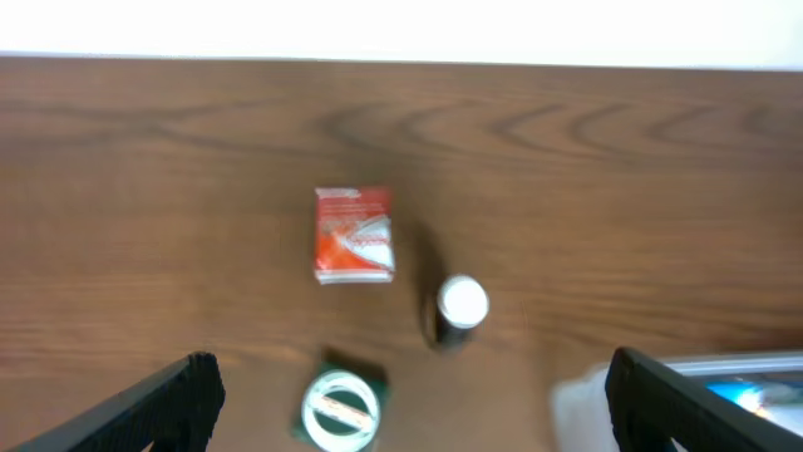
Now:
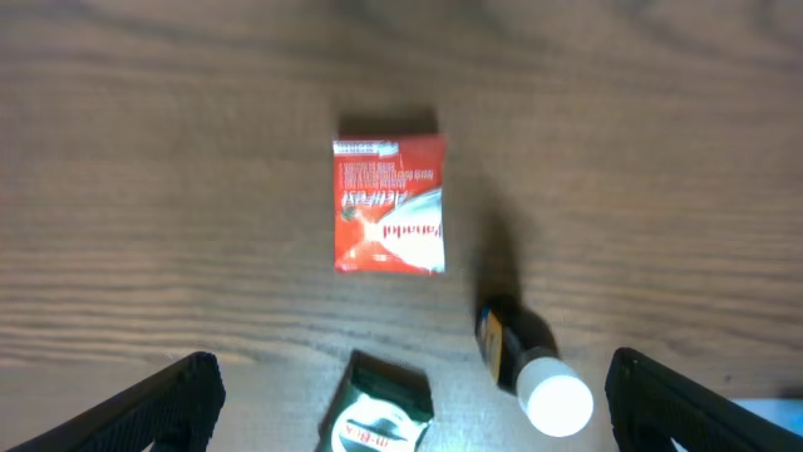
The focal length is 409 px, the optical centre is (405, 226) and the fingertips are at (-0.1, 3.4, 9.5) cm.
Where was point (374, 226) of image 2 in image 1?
[344, 239]
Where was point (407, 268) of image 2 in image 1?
[367, 267]
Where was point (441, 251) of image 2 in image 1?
[392, 257]
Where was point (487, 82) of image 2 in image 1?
[416, 167]
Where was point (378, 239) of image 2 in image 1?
[347, 247]
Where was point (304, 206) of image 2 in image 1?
[293, 243]
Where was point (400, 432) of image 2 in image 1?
[368, 407]
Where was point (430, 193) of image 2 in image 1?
[382, 220]
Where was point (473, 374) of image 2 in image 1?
[422, 362]
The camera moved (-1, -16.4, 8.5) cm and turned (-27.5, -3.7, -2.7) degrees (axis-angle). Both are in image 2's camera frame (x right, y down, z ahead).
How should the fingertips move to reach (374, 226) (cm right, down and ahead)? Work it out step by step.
Same point in image 1: (344, 239)
Lens distortion: small
Corrected for the turn = (344, 239) rotated by (27.5, 3.7, 2.7) degrees = (371, 27)
Parallax in y = 27 - 226 = -199 px
Pixels from centre = 27 - 226 = -199 px
Depth = (focal length × move down - pixels from centre × move ahead) / parallax = (409 × (-16.4) - (-199) × 8.5) / (-199) = (-6707.6 - (-1691.5)) / (-199) = -5016.1 / (-199) = 25.2 cm
Right of the camera = (x - centre x) × depth / focal length = (374 - 405) × 25.2 / 409 = -1.9 cm
Down from the camera = (y - centre y) × depth / focal length = (226 - 226) × 25.2 / 409 = 0.0 cm
From the fingertips = (right, down, depth) - fingertips = (-1.9, 0.0, 25.2) - (-0.1, 3.4, 9.5) = (-1.8, -3.4, 15.7) cm
Between the fingers? no
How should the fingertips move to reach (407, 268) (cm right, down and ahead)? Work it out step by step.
Same point in image 1: (367, 267)
Lens distortion: small
Corrected for the turn = (367, 267) rotated by (27.5, 3.7, 2.7) degrees = (395, 61)
Parallax in y = 61 - 268 = -207 px
Pixels from centre = 61 - 226 = -165 px
Depth = (focal length × move down - pixels from centre × move ahead) / parallax = (409 × (-16.4) - (-165) × 8.5) / (-207) = (-6707.6 - (-1402.5)) / (-207) = -5305.1 / (-207) = 25.6 cm
Right of the camera = (x - centre x) × depth / focal length = (407 - 405) × 25.6 / 409 = 0.1 cm
Down from the camera = (y - centre y) × depth / focal length = (268 - 226) × 25.6 / 409 = 2.6 cm
From the fingertips = (right, down, depth) - fingertips = (0.1, 2.6, 25.6) - (-0.1, 3.4, 9.5) = (0.2, -0.8, 16.1) cm
Between the fingers? no
